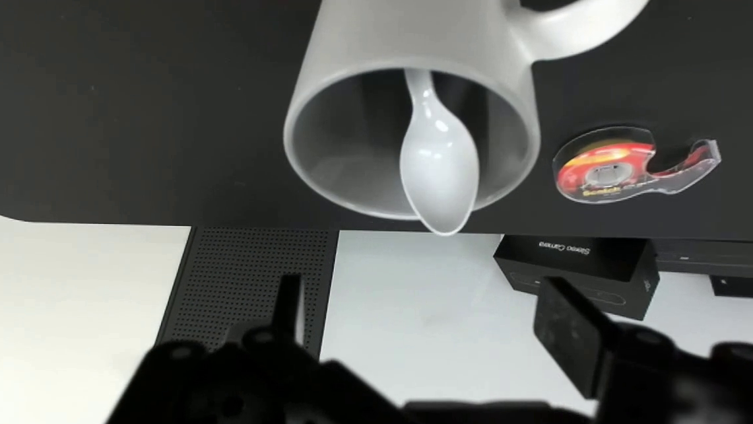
### How wide do my fingers need to spread to hold the white spoon?
30mm

### So how long's the white spoon?
49mm

